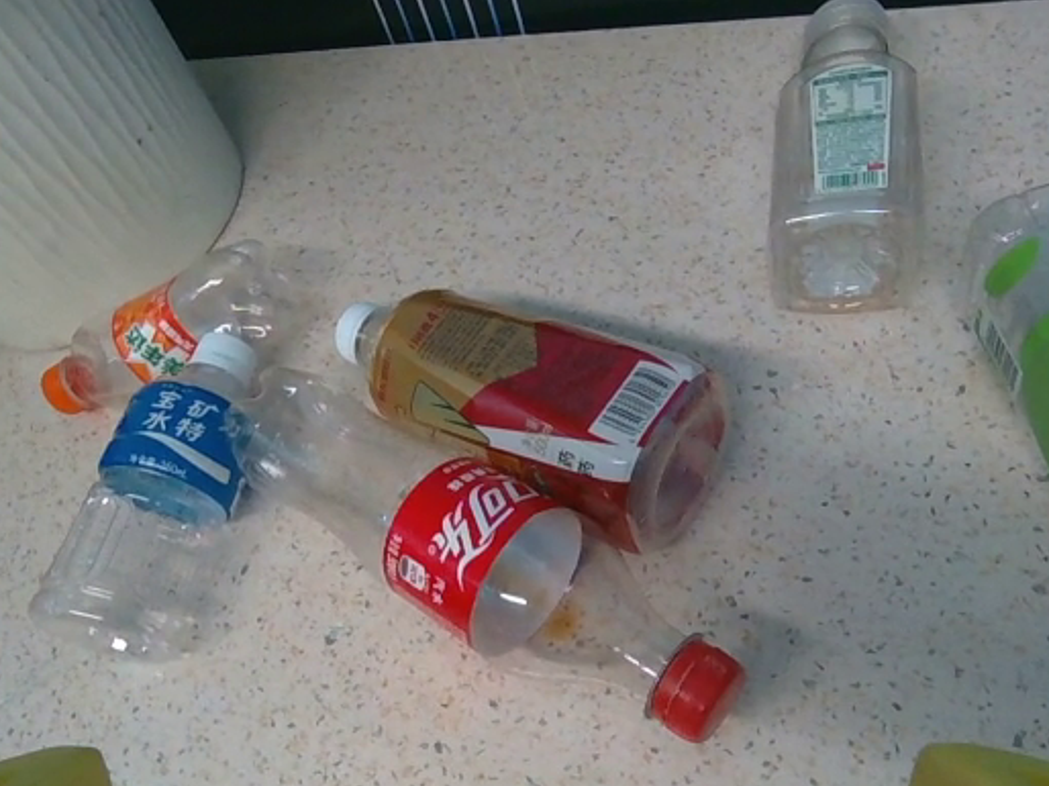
From this photo, how wide is the red cap at 698,686?
[A] 0.7 cm
[B] 1.3 cm
[C] 2.3 cm
[D] 0.4 cm
C
How much distance separates the camera from the bottle at 847,156?
[A] 18.2 cm
[B] 53.2 cm
[C] 31.2 cm
C
please estimate depth for the red cap at 698,686
[A] 44.1 cm
[B] 80.3 cm
[C] 146.2 cm
[D] 24.2 cm
D
